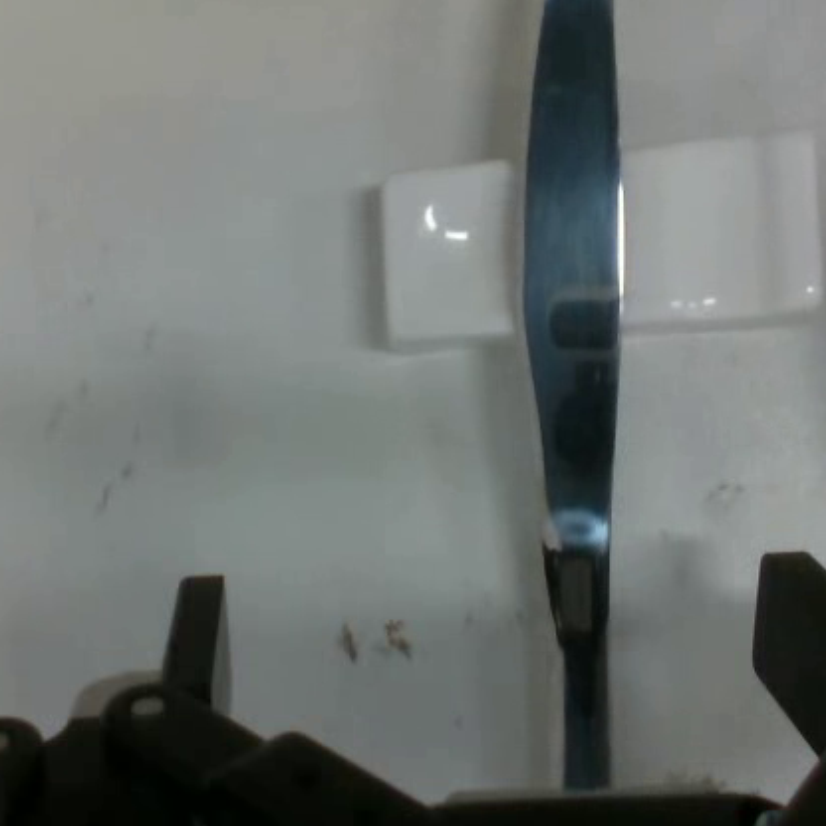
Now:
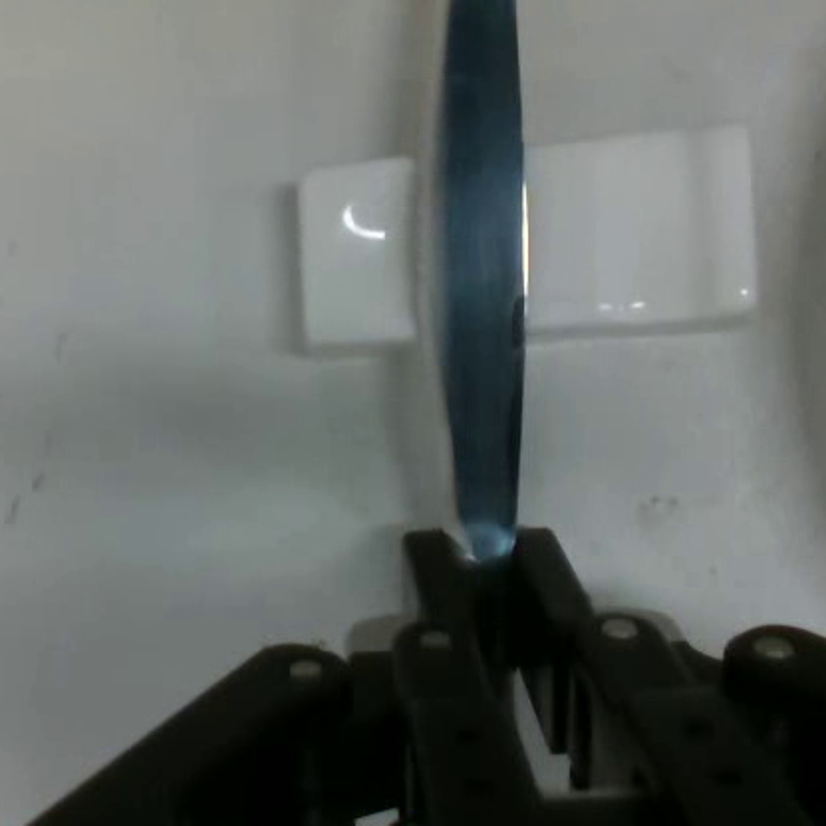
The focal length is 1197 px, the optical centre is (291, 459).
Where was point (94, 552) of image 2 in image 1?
[183, 537]
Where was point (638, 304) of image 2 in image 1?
[709, 301]
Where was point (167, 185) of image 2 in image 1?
[255, 191]
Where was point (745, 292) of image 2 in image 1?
[811, 290]
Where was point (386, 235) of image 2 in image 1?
[469, 236]
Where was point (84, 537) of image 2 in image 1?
[174, 522]
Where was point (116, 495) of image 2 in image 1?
[204, 483]
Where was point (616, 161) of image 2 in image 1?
[689, 166]
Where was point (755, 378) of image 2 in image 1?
[819, 372]
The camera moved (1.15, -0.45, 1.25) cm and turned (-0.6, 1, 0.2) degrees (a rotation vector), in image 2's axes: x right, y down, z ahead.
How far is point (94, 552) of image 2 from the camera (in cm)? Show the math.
In image 1: (183, 537)
Lens distortion: small
Corrected for the turn = (183, 537) rotated by (0.6, -1, -0.2) degrees = (162, 525)
Disparity in x = 162 - 94 = 68 px
Pixels from centre = 162 - 291 = -129 px
Depth = (focal length * move right - pixels from centre * move ahead) / disparity = (1197 * 1.15 - (-129) * 1.25) / 68 = (1376.55 - (-161.25)) / 68 = 1537.8 / 68 = 22.6 cm
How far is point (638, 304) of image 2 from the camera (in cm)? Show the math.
In image 1: (709, 301)
Lens distortion: small
Corrected for the turn = (709, 301) rotated by (0.6, -1, -0.2) degrees = (686, 288)
Disparity in x = 686 - 638 = 48 px
Pixels from centre = 686 - 291 = 395 px
Depth = (focal length * move right - pixels from centre * move ahead) / disparity = (1197 * 1.15 - 395 * 1.25) / 48 = (1376.55 - 493.75) / 48 = 882.8 / 48 = 18.4 cm
